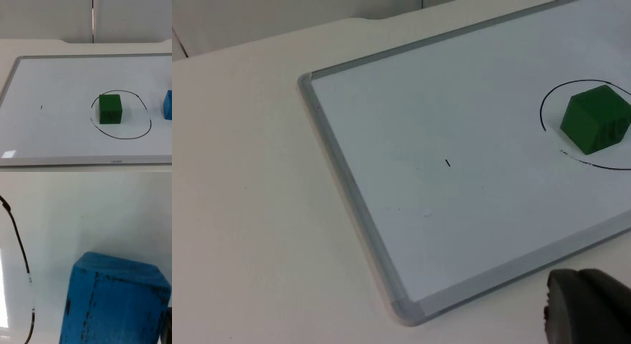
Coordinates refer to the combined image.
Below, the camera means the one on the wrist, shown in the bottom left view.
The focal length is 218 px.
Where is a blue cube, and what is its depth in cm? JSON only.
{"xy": [114, 304], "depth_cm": 10.4}
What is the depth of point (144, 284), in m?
0.10
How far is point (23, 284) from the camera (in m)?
0.17
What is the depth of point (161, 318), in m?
0.10
